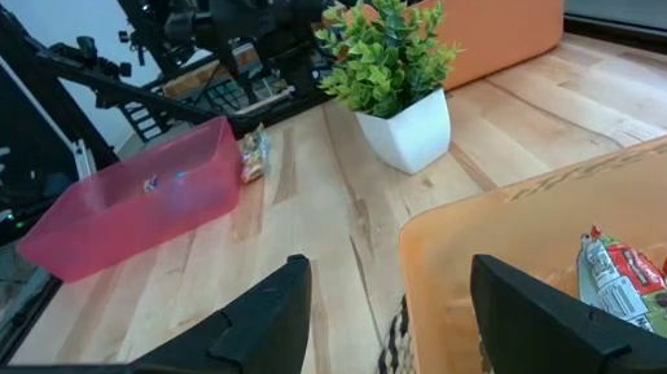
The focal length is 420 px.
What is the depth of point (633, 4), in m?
2.798
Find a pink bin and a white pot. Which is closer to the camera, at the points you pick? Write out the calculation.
Pink bin: pixel (150, 197), depth: about 47.0 cm
White pot: pixel (409, 136), depth: about 38.5 cm
Depths: 38.5 < 47.0
Closer to the camera: white pot
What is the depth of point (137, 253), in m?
0.503
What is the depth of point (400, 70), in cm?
35.8
